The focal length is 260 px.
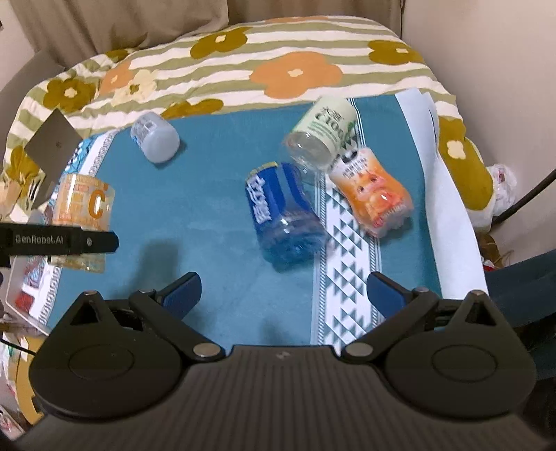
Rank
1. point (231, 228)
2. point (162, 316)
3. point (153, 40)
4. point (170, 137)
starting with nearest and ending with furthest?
point (162, 316) < point (231, 228) < point (170, 137) < point (153, 40)

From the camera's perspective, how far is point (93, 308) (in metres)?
0.069

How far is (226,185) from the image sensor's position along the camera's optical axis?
1.070 ft

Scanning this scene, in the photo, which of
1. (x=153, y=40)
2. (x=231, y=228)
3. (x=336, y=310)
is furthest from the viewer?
(x=153, y=40)

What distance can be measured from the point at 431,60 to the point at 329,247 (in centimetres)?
107.6

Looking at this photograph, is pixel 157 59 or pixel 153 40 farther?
pixel 153 40

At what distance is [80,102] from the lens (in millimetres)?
905

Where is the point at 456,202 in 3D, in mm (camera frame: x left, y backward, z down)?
(-170, -210, -11)

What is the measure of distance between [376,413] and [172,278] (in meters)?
0.281

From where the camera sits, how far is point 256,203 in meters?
0.247

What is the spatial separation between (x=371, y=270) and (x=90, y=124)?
1139 mm

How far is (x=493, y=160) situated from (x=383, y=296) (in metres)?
0.823

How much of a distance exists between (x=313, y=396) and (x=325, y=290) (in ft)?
0.701

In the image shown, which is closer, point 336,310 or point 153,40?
point 336,310

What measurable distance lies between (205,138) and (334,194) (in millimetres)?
217

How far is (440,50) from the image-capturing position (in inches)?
29.30

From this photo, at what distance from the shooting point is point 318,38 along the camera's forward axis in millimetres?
834

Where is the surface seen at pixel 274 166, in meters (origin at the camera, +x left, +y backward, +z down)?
(0.007, -0.253, -0.047)

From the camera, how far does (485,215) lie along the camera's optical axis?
0.429 metres

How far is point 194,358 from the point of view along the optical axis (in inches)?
2.11

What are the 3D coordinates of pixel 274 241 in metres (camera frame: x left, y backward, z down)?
(0.006, -0.225, 0.024)

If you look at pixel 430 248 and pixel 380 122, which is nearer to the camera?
pixel 430 248

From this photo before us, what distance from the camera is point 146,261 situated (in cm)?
28.9
